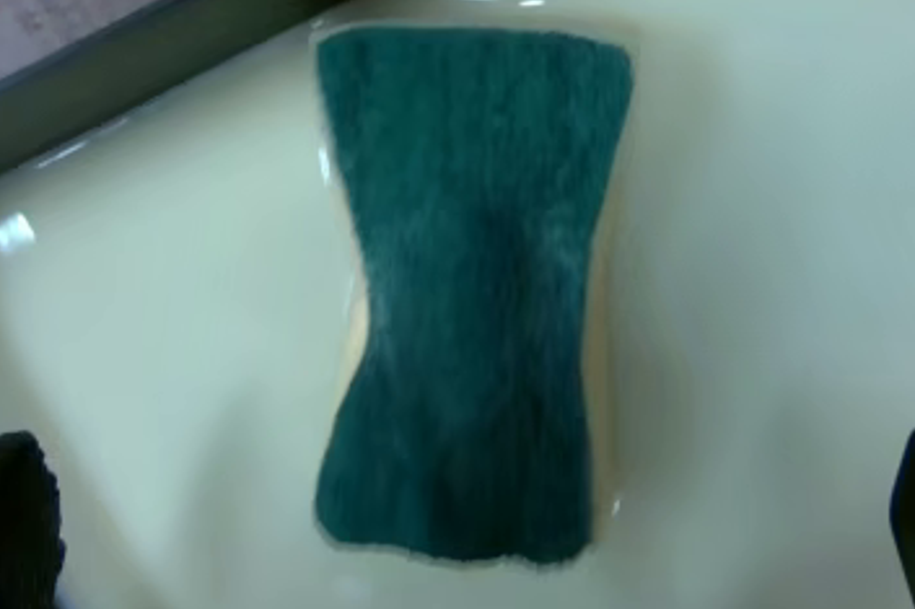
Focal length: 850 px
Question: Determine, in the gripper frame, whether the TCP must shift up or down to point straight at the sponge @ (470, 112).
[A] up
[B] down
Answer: [A] up

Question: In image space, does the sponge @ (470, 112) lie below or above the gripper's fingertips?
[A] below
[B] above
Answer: [B] above

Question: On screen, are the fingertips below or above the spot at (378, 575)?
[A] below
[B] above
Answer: [B] above

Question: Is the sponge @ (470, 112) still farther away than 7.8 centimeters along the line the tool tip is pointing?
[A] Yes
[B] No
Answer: [B] No

